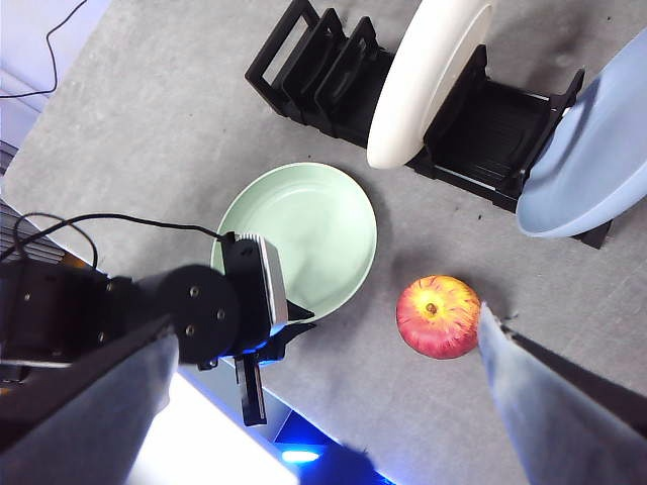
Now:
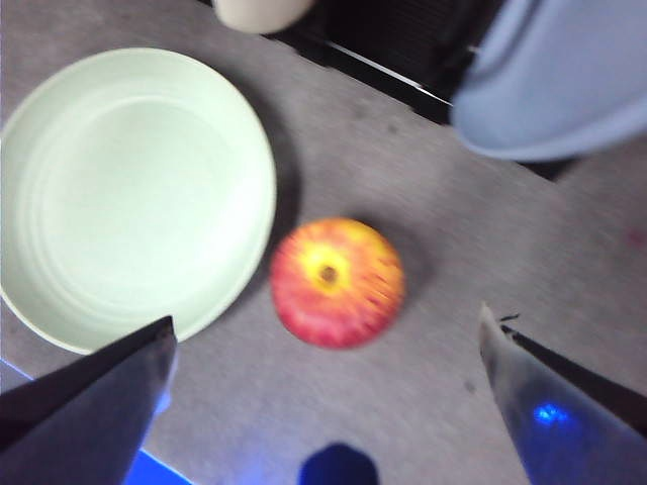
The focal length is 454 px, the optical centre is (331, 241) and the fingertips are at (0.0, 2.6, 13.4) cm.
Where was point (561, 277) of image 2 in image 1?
[603, 314]
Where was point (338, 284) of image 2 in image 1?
[437, 314]
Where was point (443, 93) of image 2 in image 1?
[512, 193]
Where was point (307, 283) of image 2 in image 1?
[418, 313]
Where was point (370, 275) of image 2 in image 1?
[457, 308]
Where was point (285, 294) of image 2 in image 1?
[405, 320]
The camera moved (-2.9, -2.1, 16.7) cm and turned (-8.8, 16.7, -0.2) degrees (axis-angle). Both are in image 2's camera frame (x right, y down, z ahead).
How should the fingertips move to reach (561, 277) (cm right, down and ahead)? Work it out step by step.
Match in image 1: (603, 314)
Lens distortion: small
With the camera's turn undone = (603, 314) rotated by (8.8, -16.7, 0.2) degrees = (444, 240)
Parallax in x = 444 − 561 = -117 px
Pixels from centre = 444 − 331 = 113 px
Depth = (focal length × move right − pixels from centre × move ahead) ÷ parallax = (454 × (-2.9) − 113 × 16.7) ÷ (-117) = (-1316.6 − 1887.1) ÷ (-117) = -3203.7 ÷ (-117) = 27.4 cm
Right of the camera ≈ 13.7 cm
Down from the camera ≈ 2.2 cm
From the fingertips = (right, down, depth) − fingertips = (13.7, 2.2, 27.4) − (0.0, 2.6, 13.4) = (13.7, -0.4, 14.0) cm
Between the fingers? no
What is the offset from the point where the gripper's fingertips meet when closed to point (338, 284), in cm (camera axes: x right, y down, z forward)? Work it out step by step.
Match in image 1: (437, 314)
Lens distortion: small
With the camera's turn undone = (437, 314) rotated by (8.8, -16.7, 0.2) degrees = (302, 242)
Parallax in y = 242 − 284 = -42 px
Pixels from centre = 242 − 241 = 1 px
Depth = (focal length × move down − pixels from centre × move ahead) ÷ parallax = (454 × (-2.1) − 1 × 16.7) ÷ (-42) = (-953.4 − 16.7) ÷ (-42) = -970.1 ÷ (-42) = 23.1 cm
Right of the camera = (x − centre x) × depth ÷ focal length = (338 − 331) × 23.1 ÷ 454 = 0.4 cm
Down from the camera = (y − centre y) × depth ÷ focal length = (284 − 241) × 23.1 ÷ 454 = 2.2 cm
From the fingertips = (right, down, depth) − fingertips = (0.4, 2.2, 23.1) − (0.0, 2.6, 13.4) = (0.4, -0.4, 9.7) cm
Between the fingers? no
